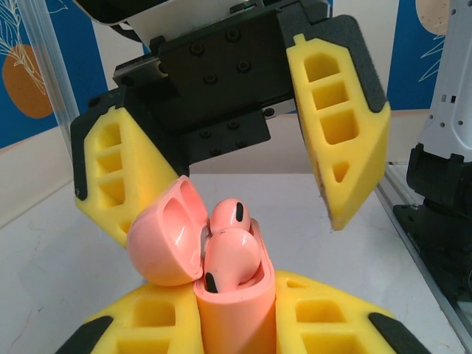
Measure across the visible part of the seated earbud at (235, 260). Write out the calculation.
True span: about 1.5 cm
Edges: (204, 260), (260, 260)
Span in the image = 260 - 204 = 56 px
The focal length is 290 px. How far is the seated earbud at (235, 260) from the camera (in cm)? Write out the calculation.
Depth = focal length * true span / span in the image = 290 * 1.5 / 56 = 7.8 cm
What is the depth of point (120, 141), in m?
0.12
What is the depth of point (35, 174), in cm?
66.6
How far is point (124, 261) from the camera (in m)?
0.43
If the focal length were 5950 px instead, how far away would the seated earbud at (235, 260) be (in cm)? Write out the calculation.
Depth = focal length * true span / span in the image = 5950 * 1.5 / 56 = 159.4 cm
